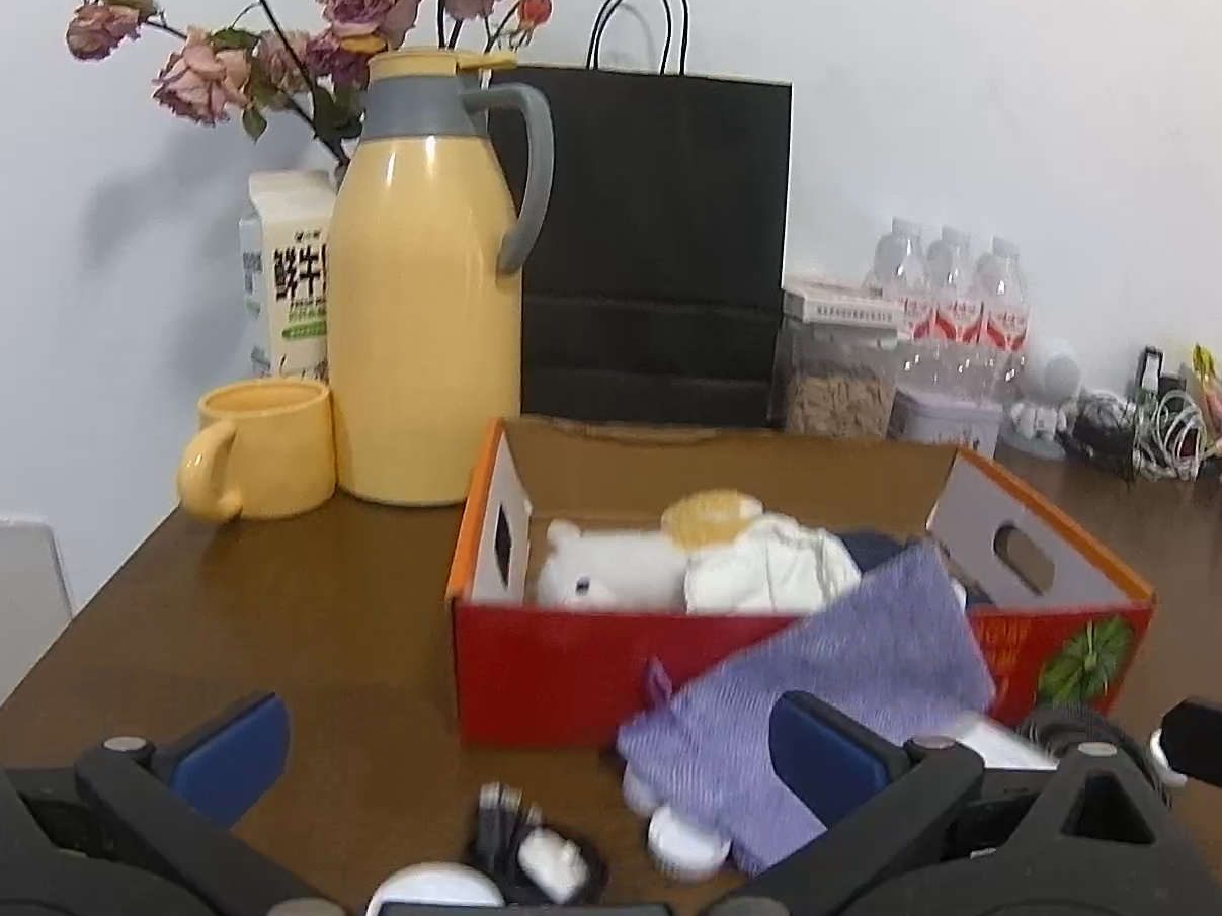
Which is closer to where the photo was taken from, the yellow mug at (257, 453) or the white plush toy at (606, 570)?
the white plush toy

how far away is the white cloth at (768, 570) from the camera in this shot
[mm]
328 millimetres

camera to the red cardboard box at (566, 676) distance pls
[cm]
27.6 centimetres

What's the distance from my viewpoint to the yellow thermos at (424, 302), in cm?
46.9 centimetres

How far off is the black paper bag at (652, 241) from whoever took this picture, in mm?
595 millimetres

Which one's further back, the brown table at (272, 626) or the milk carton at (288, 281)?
the milk carton

